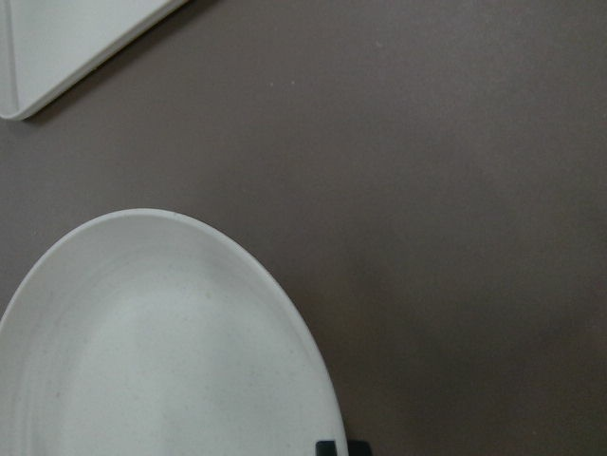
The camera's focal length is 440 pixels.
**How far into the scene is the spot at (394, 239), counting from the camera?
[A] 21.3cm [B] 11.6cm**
[A] 21.3cm

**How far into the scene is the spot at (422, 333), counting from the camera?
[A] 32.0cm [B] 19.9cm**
[B] 19.9cm

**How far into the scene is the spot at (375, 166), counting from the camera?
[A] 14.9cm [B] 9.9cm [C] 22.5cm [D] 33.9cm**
[C] 22.5cm

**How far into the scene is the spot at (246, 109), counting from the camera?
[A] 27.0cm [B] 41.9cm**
[A] 27.0cm

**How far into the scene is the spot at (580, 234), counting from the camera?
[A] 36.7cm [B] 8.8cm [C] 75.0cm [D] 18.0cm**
[D] 18.0cm

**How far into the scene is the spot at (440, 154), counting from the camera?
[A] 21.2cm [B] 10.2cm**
[A] 21.2cm

